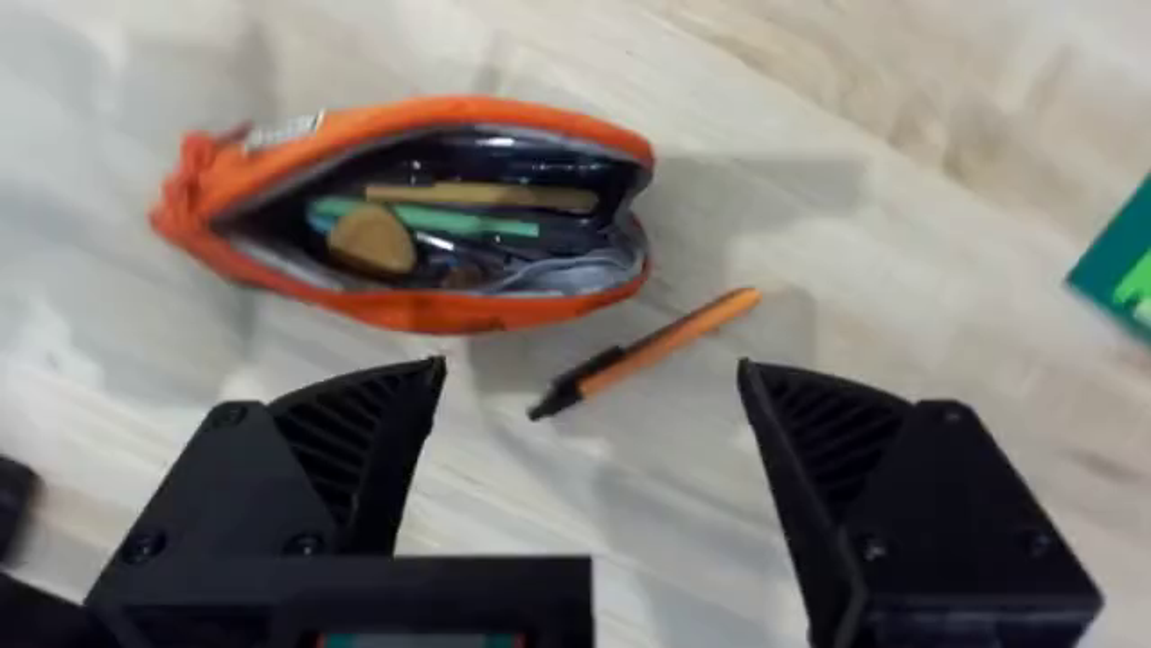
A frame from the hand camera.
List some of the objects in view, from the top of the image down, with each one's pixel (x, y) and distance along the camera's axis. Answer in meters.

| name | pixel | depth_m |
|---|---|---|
| orange pencil case | [238, 202] | 0.254 |
| green pen | [324, 213] | 0.308 |
| wooden round object | [367, 236] | 0.313 |
| orange pen | [614, 364] | 0.365 |

